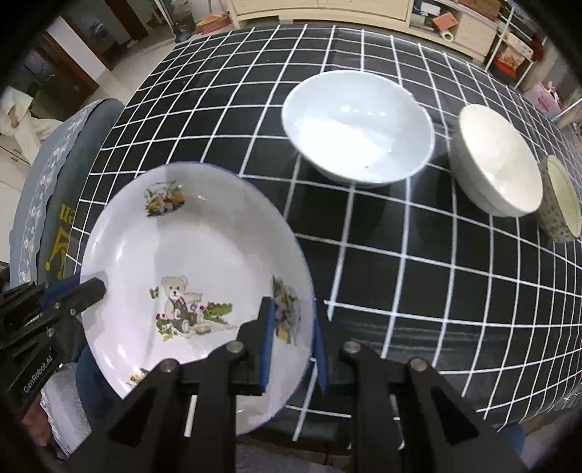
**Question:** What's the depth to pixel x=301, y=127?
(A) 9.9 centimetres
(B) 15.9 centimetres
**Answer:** (B)

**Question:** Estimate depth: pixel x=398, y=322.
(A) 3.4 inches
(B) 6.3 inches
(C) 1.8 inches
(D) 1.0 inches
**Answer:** (B)

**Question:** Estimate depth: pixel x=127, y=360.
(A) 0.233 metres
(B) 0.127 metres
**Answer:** (B)

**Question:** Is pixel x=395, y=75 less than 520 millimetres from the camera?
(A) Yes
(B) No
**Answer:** (A)

